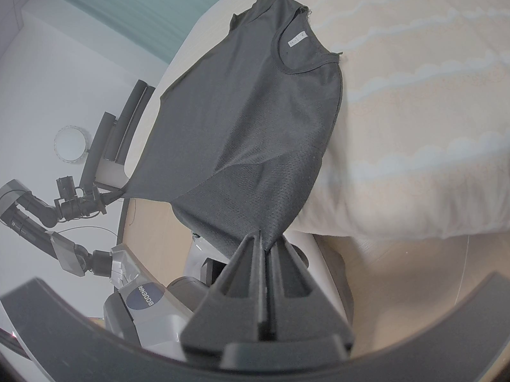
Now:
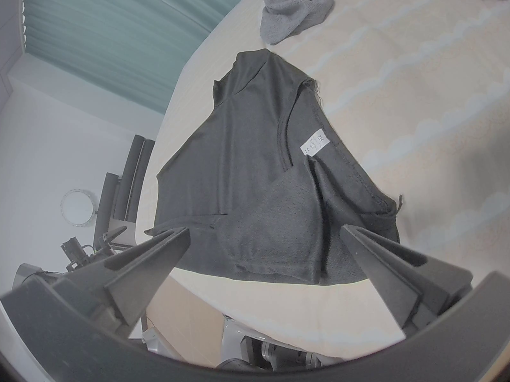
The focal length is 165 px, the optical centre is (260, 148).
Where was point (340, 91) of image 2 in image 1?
[325, 16]
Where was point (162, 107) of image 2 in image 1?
[167, 56]
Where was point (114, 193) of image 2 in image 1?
[108, 134]
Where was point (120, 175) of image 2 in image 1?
[117, 116]
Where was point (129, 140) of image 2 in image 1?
[131, 84]
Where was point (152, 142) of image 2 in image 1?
[153, 88]
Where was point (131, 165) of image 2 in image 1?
[129, 109]
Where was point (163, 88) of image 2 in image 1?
[174, 37]
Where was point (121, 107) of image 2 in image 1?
[129, 49]
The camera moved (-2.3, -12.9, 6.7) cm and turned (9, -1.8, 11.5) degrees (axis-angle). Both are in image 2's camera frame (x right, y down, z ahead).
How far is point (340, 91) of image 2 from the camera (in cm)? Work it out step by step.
In image 1: (325, 16)
Lens distortion: too large to triangulate
Depth by eye ≈ 17.7 cm
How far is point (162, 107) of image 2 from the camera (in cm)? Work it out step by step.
In image 1: (167, 56)
Lens distortion: too large to triangulate
Depth by eye ≈ 225.4 cm
